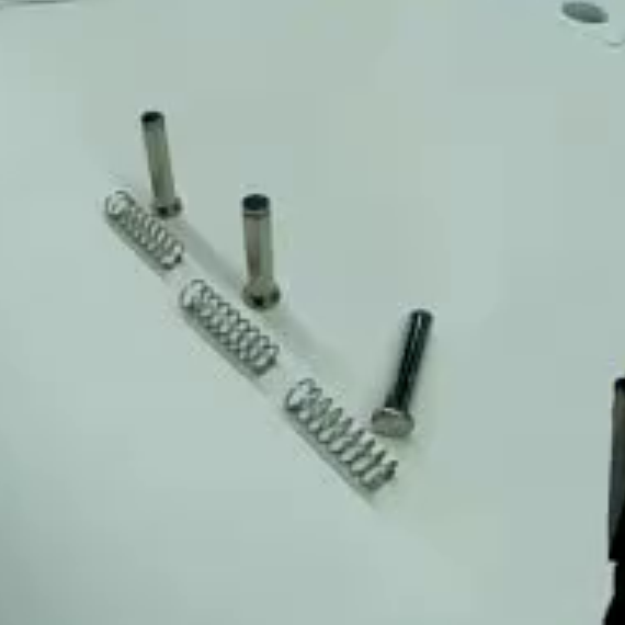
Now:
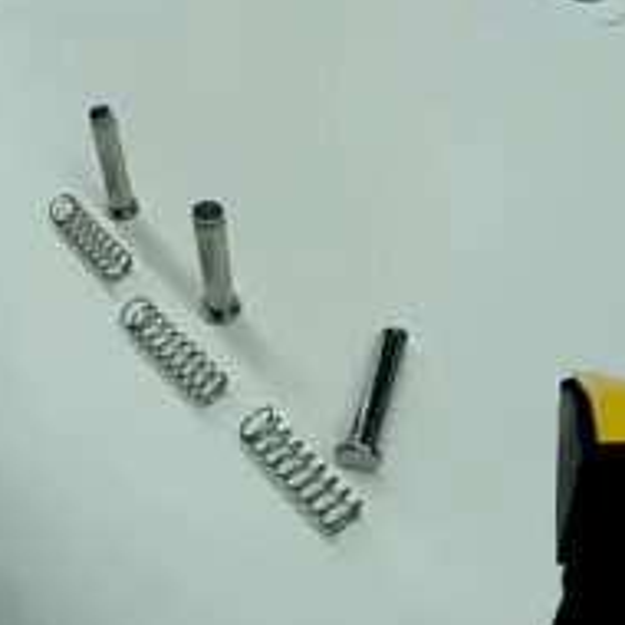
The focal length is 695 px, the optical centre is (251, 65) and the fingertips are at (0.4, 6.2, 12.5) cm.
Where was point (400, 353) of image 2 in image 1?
[426, 333]
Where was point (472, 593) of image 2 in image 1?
[503, 546]
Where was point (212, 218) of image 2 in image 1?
[259, 210]
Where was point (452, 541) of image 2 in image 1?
[483, 496]
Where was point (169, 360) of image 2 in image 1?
[225, 336]
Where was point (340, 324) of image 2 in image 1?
[372, 307]
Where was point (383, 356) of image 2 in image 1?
[410, 335]
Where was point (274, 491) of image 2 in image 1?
[316, 455]
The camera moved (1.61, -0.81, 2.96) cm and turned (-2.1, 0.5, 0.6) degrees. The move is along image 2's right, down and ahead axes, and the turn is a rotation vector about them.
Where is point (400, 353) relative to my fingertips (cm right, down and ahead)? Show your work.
Same point in image 1: (426, 333)
Lens distortion: large, but it has little effect on this depth
With the camera's turn undone = (426, 333) rotated by (2.1, -0.5, -0.6) degrees = (420, 302)
Shift in y = 302 - 353 = -51 px
Pixels from centre = 302 - 65 = 237 px
Depth = (focal length · move down - pixels from centre · move ahead) / shift = (695 · (-0.81) - 237 · 2.96) / (-51) = (-562.95 - 701.52) / (-51) = -1264.47 / (-51) = 24.8 cm
Right of the camera ≈ 5.7 cm
Down from the camera ≈ 11.1 cm
Offset = (right, down, depth) - fingertips = (5.7, 11.1, 24.8) - (0.4, 6.2, 12.5) = (5.3, 4.9, 12.3) cm
Between the fingers? no
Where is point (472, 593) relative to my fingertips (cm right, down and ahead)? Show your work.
Same point in image 1: (503, 546)
Lens distortion: too large to triangulate
Estimated depth ≈ 16.4 cm
Right of the camera ≈ 6.9 cm
Down from the camera ≈ 16.7 cm
Offset = (right, down, depth) - fingertips = (6.9, 16.7, 16.4) - (0.4, 6.2, 12.5) = (6.5, 10.5, 3.9) cm
Between the fingers? no
